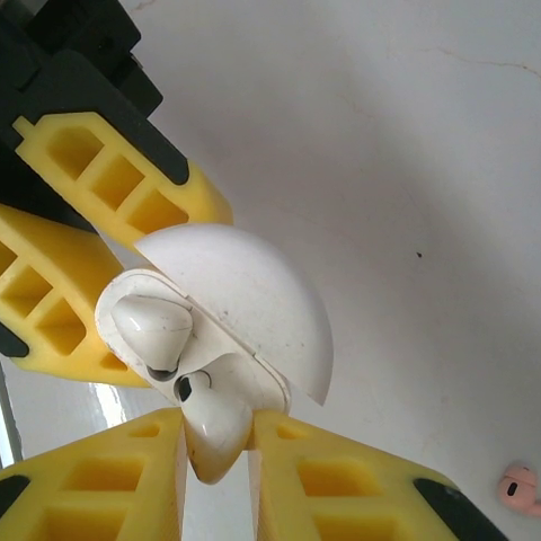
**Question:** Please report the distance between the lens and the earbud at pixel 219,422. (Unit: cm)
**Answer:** 8

